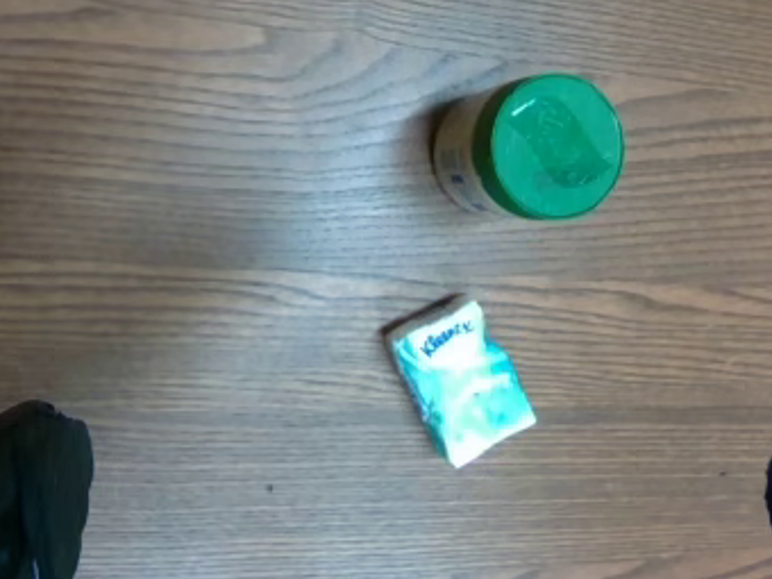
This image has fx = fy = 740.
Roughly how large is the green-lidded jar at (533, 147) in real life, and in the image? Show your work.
Actual size ≈ 9.3 cm
Edge pixels: (434, 147), (623, 147)
Size in the image = 623 − 434 = 189 px
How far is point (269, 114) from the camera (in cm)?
37.5
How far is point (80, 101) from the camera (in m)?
0.351
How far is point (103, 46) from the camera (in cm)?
35.4
